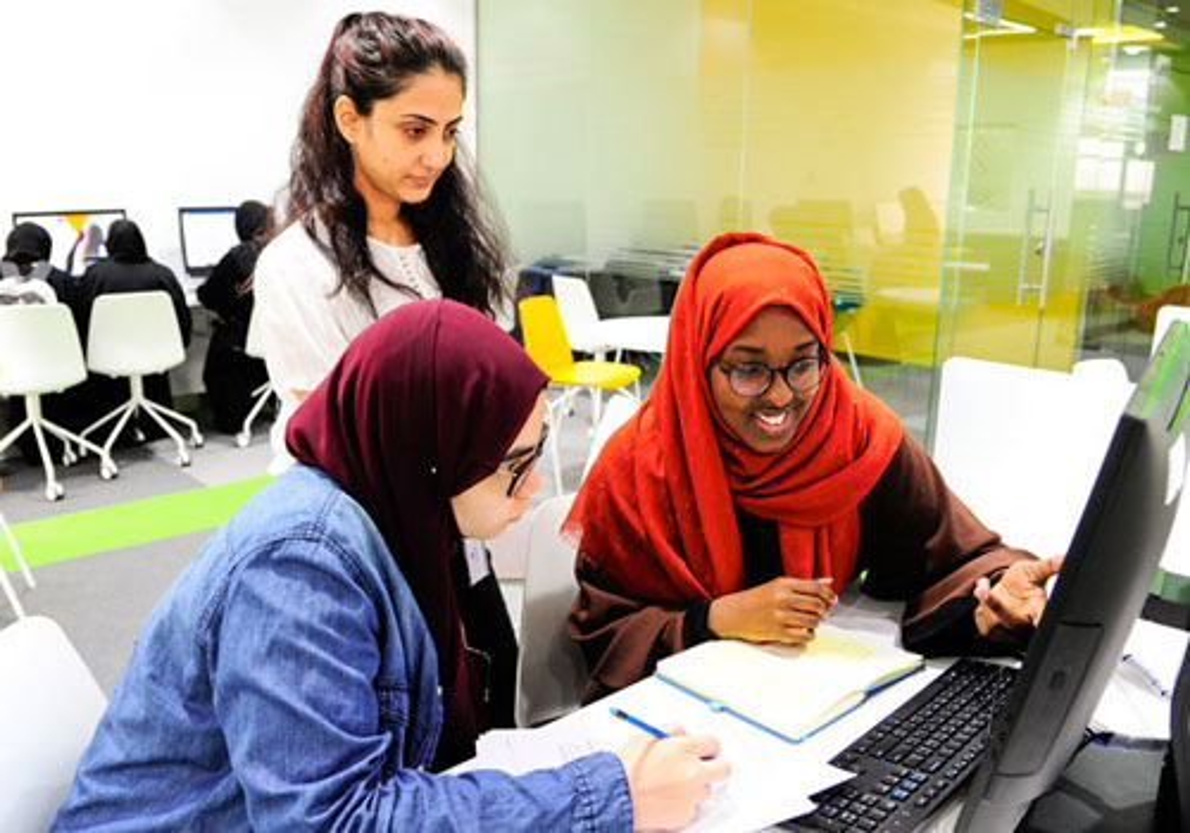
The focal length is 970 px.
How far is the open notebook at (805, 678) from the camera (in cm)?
122.9
